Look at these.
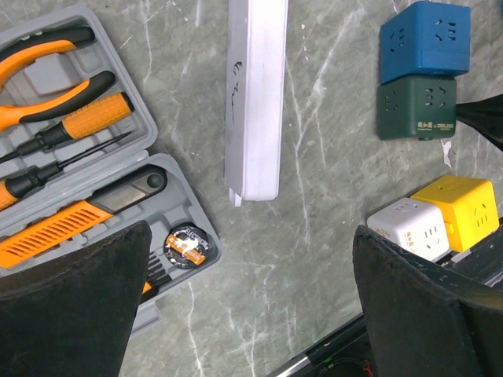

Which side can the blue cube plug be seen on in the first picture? right
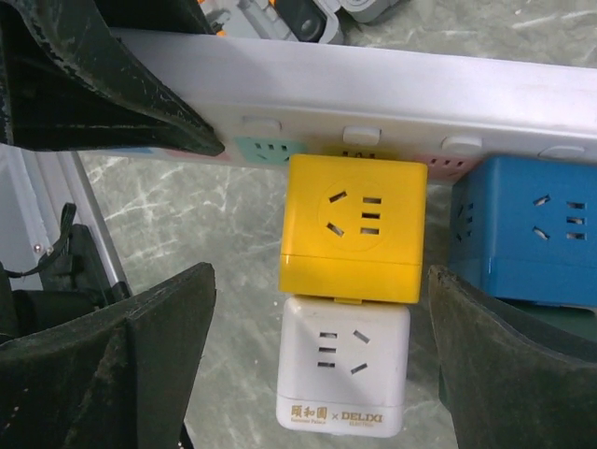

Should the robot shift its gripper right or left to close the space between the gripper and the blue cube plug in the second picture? right
